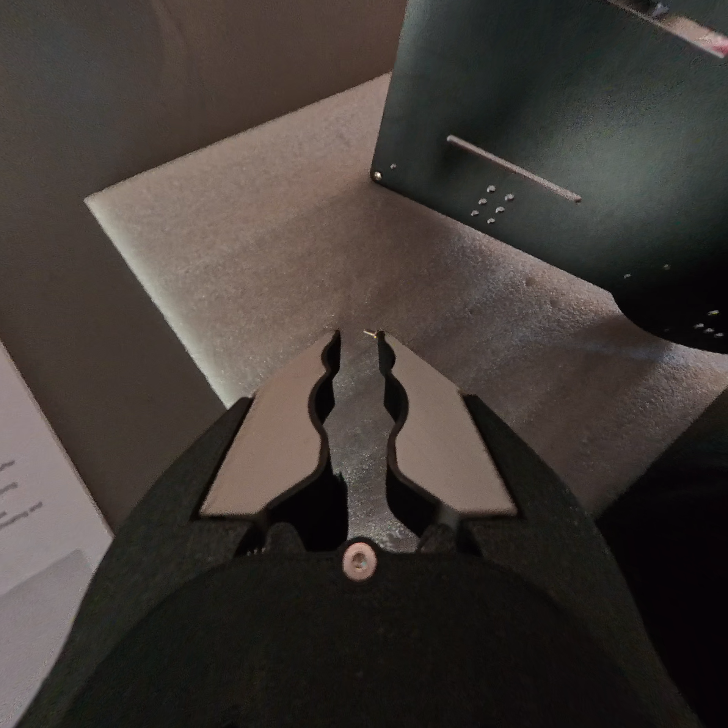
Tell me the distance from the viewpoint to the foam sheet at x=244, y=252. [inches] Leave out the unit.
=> 6.0
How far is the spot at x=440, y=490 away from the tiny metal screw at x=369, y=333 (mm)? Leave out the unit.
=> 103
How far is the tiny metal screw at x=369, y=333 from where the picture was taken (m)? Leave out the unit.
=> 0.160
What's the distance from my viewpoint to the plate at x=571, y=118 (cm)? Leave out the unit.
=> 11.7
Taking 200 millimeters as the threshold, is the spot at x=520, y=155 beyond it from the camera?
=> no
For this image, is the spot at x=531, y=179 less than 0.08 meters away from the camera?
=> no
